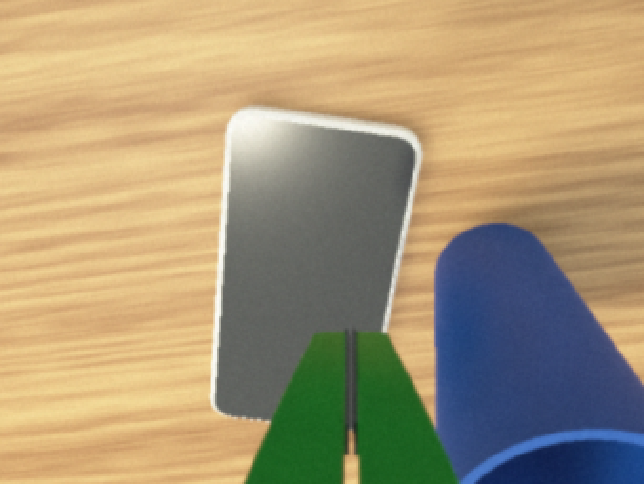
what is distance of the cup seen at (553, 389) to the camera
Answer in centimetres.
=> The camera is 15.1 cm from the cup seen at (553, 389).
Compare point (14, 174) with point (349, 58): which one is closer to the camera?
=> point (349, 58)
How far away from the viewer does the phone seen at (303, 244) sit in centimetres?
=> Maybe 24.3 cm.
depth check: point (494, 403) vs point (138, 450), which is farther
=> Point (138, 450) is the farther one.
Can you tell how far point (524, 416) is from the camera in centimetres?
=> Close to 14.7 cm.
